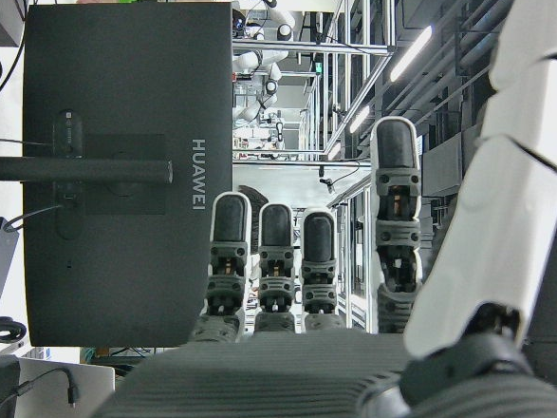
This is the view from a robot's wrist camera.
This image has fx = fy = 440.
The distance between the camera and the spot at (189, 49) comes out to 67.4 cm.
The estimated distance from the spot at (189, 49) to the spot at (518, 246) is 66.7 cm.
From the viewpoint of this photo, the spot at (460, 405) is 6.8 cm away.
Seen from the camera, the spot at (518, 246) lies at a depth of 8.1 cm.
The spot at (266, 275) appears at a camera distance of 23.9 cm.
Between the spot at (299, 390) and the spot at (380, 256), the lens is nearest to the spot at (299, 390).
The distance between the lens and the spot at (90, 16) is 68.1 cm.
